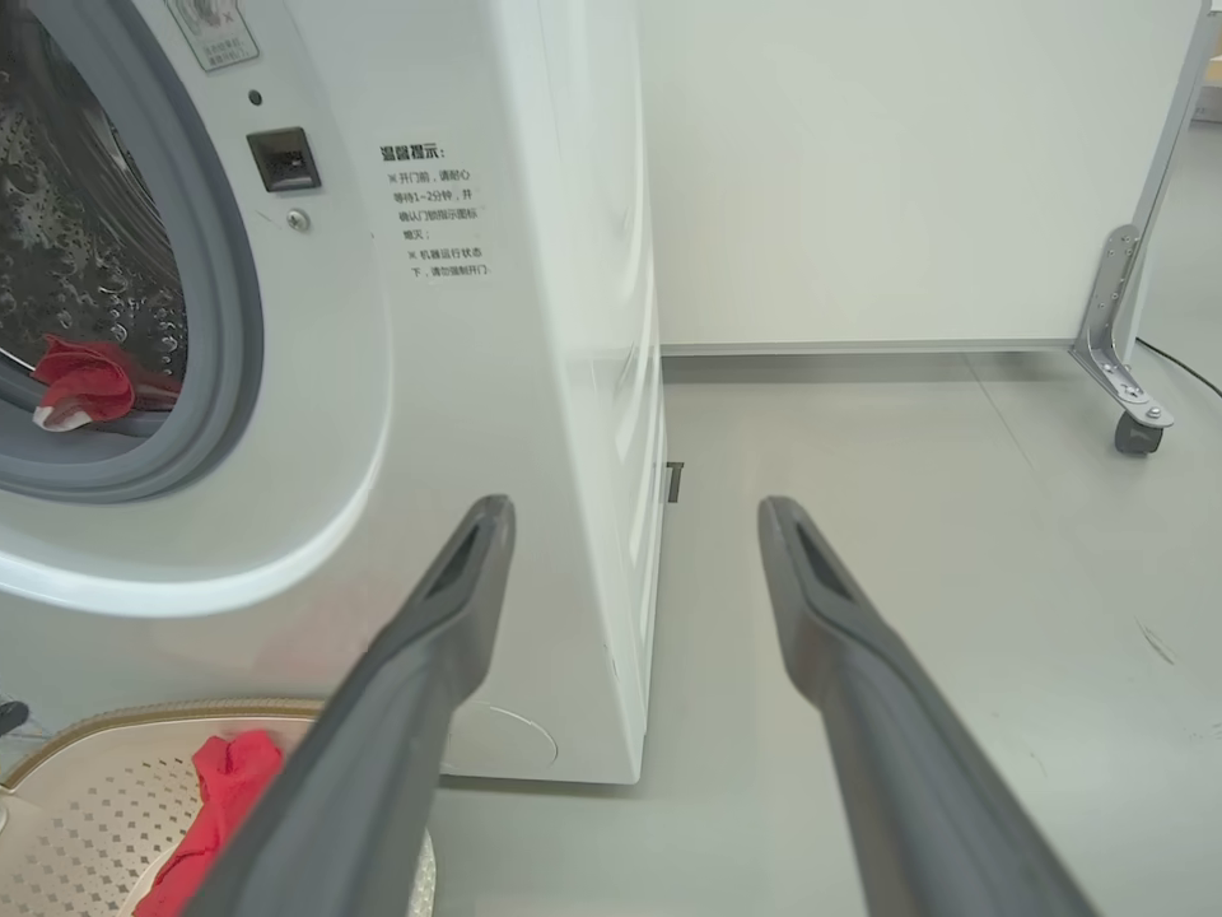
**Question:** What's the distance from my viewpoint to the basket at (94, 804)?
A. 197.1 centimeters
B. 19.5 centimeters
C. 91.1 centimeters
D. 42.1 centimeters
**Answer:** D

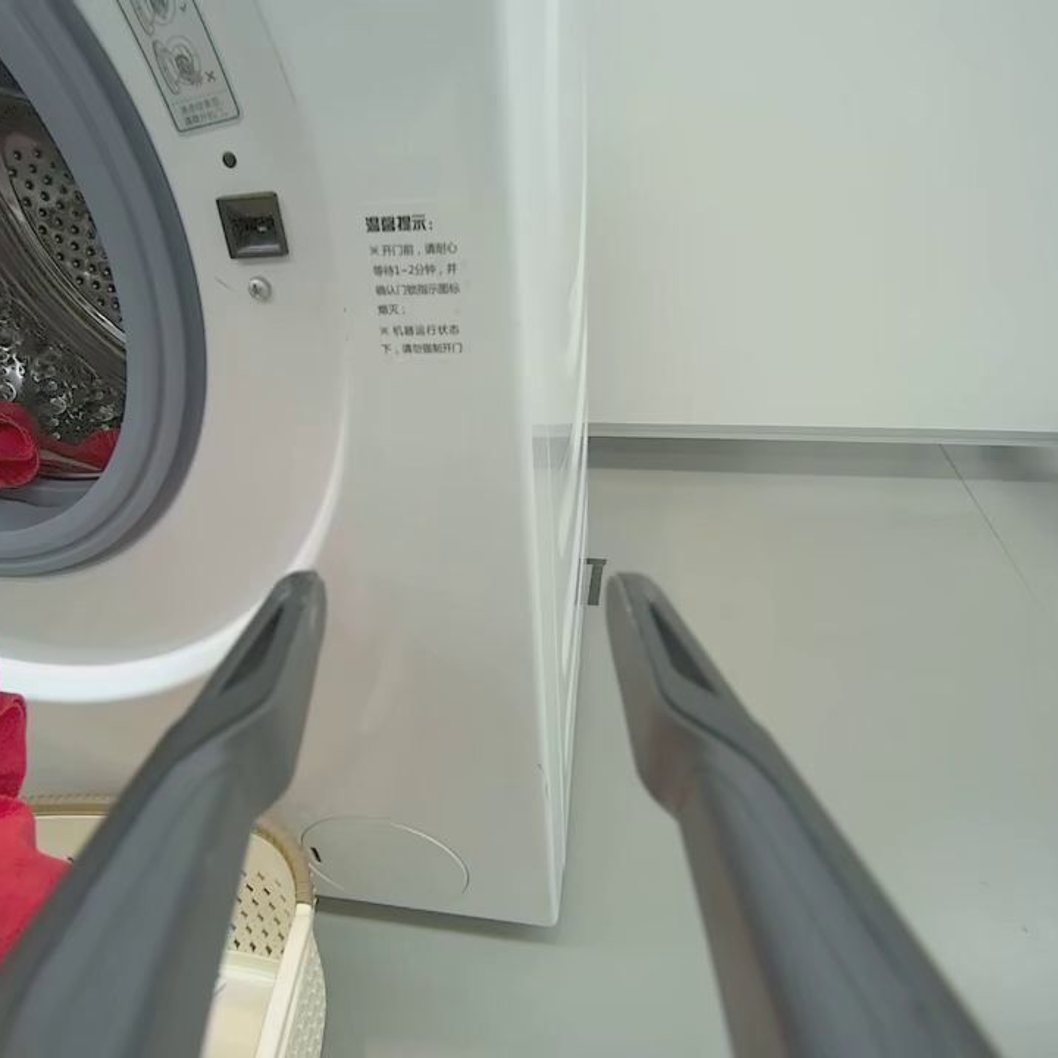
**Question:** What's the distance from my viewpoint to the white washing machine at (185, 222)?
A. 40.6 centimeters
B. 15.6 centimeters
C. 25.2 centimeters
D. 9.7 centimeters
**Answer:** C

